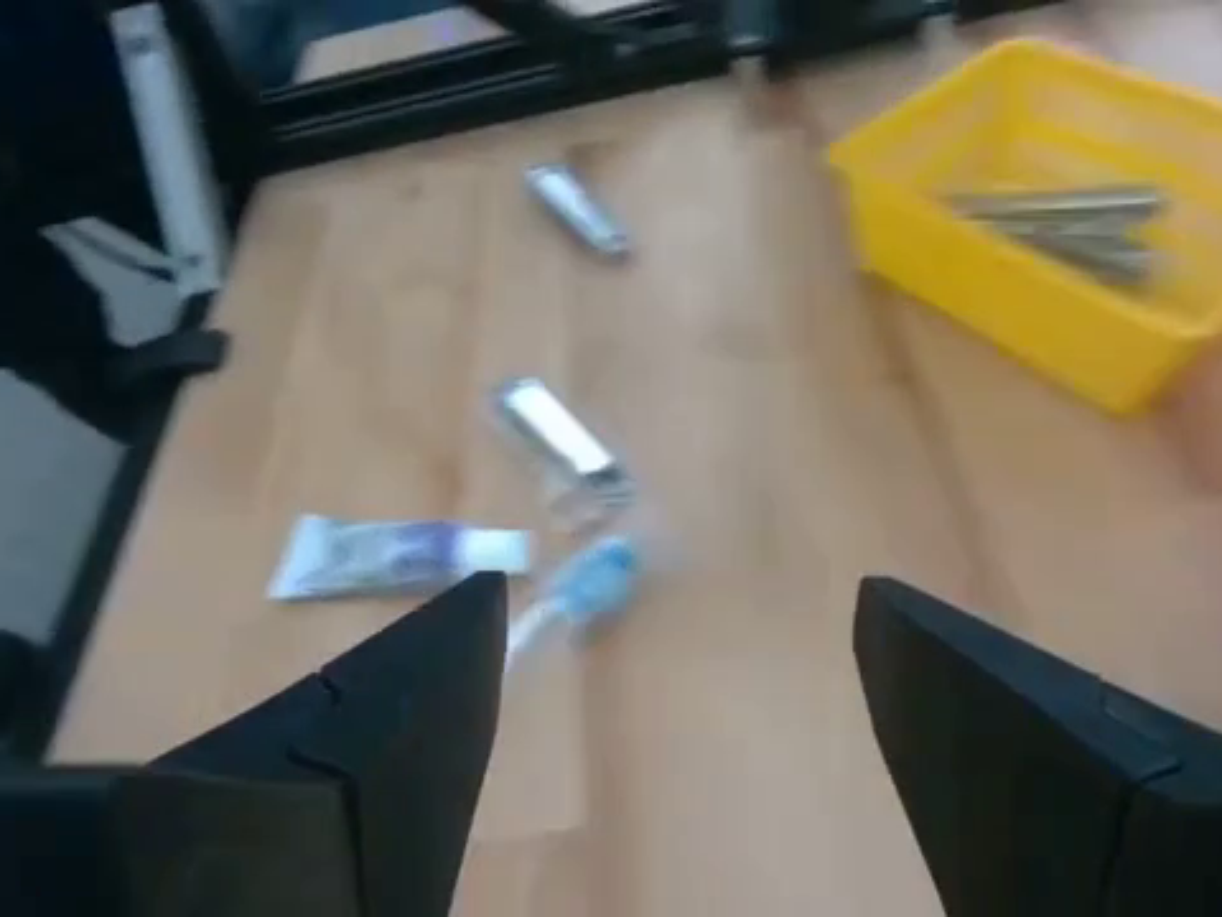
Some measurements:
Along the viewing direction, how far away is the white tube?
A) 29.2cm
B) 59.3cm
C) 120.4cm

A

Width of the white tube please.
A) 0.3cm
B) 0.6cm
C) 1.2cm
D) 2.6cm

D

